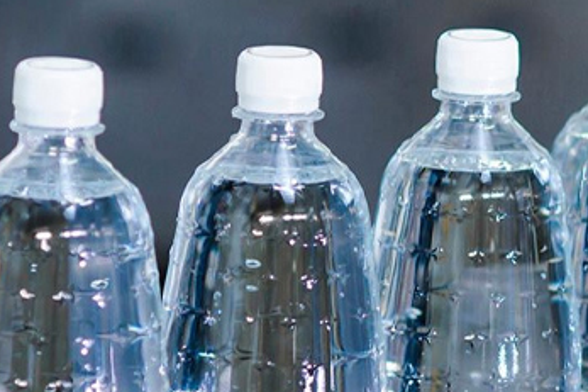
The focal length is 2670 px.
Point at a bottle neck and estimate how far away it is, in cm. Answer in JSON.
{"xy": [56, 140], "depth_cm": 92.2}
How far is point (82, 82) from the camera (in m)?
0.880
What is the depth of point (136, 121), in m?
1.409
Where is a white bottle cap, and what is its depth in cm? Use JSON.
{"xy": [58, 92], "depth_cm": 87.8}
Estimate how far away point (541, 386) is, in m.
1.016
